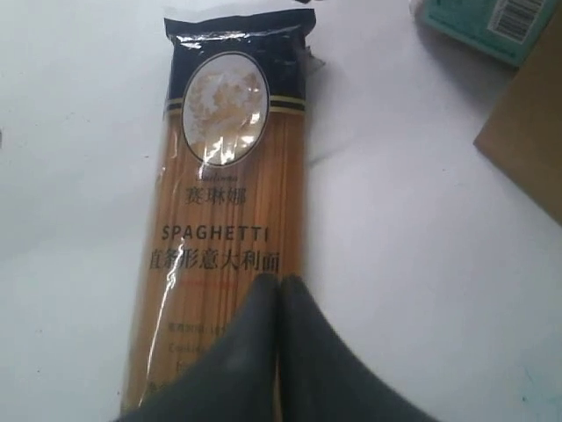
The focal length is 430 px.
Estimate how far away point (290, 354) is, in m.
0.082
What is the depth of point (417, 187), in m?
0.245
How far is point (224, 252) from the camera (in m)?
0.224
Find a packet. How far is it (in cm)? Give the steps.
Position in the image: (229, 221)
Opposite edges: (155, 202), (303, 218)
Size in the image = sqrt((303 - 155)^2 + (218 - 202)^2) = 149 px
Real size ≈ 8.4 cm
Depth = focal length * real size / size in the image = 430 * 8.4 / 149 = 24.2 cm
